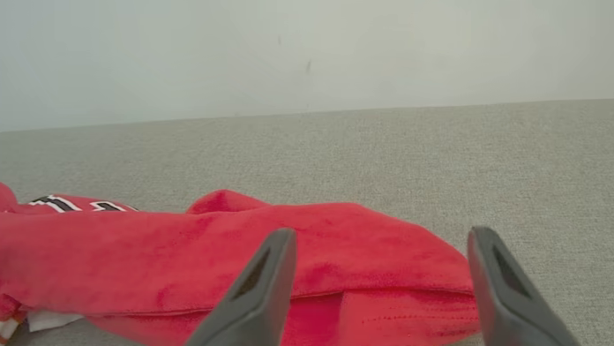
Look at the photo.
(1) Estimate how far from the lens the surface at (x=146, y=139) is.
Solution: roughly 46.2 cm
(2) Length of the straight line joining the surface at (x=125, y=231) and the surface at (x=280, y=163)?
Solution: roughly 15.9 cm
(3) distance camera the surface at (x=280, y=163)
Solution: roughly 37.1 cm
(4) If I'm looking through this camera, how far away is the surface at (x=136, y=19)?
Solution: roughly 61.8 cm
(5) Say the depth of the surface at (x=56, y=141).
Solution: roughly 49.1 cm
